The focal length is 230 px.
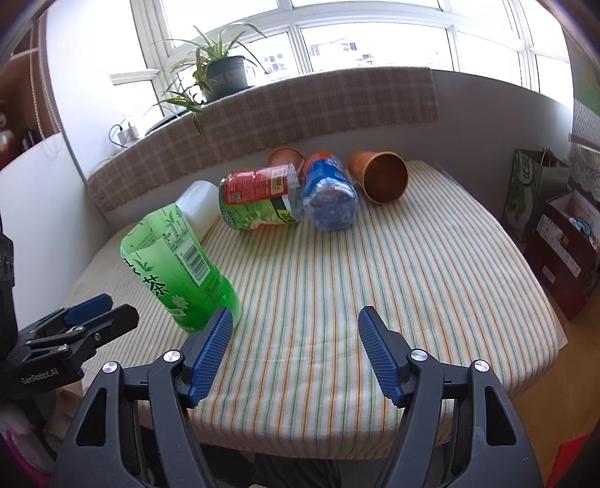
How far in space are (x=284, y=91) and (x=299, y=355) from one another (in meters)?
0.43

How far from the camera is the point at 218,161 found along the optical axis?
0.46 metres

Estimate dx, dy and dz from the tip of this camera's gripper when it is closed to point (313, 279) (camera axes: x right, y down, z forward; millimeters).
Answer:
(16, -7, 103)

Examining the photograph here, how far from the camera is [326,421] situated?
4.96 inches

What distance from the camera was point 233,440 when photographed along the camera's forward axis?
13.4 centimetres

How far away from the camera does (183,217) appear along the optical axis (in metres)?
0.15

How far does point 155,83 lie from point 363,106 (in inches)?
44.97

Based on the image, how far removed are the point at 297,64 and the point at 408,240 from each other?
109.4cm

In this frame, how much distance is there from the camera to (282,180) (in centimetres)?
26.4

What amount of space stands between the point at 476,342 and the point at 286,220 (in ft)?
0.83

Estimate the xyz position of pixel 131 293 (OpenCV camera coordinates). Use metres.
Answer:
(-0.252, 0.067, 0.285)

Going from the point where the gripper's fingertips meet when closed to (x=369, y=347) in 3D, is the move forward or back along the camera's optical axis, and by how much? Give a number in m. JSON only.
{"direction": "back", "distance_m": 0.036}

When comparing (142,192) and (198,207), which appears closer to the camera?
(198,207)

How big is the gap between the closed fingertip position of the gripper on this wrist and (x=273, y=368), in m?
0.07

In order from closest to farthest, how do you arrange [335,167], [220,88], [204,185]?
[335,167] → [204,185] → [220,88]

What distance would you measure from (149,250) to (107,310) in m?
0.12

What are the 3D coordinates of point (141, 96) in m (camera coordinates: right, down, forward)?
(-0.755, -0.752, 0.754)

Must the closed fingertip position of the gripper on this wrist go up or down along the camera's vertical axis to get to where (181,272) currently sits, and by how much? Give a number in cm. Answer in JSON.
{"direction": "up", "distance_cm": 2.0}

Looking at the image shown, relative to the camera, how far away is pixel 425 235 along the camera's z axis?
235 millimetres

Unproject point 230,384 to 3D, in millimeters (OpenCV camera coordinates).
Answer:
(-53, 110, 161)

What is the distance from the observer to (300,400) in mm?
141

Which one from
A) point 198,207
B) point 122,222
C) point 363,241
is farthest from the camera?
point 122,222

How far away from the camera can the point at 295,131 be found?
415 millimetres

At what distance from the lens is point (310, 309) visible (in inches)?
8.05

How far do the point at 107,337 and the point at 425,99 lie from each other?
1.875 ft

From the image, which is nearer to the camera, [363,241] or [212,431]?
[212,431]

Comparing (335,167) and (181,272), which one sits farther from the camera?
(335,167)
